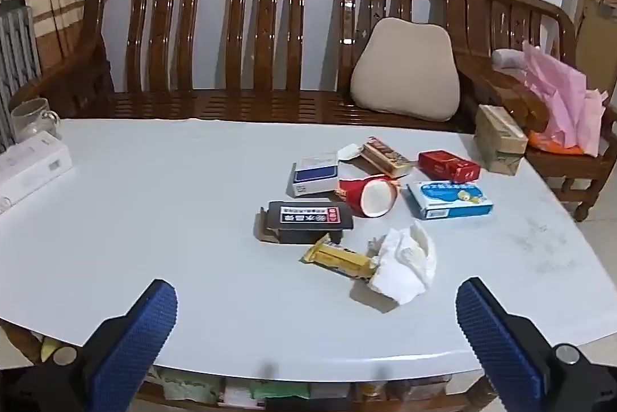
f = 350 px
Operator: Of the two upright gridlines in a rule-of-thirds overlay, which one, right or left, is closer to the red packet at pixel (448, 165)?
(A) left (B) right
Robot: B
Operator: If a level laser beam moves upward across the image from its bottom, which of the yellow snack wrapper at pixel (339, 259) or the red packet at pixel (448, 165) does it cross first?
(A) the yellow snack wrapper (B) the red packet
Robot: A
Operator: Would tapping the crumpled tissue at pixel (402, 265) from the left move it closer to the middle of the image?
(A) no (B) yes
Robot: A
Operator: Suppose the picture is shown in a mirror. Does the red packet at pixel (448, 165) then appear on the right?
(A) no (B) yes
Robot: A
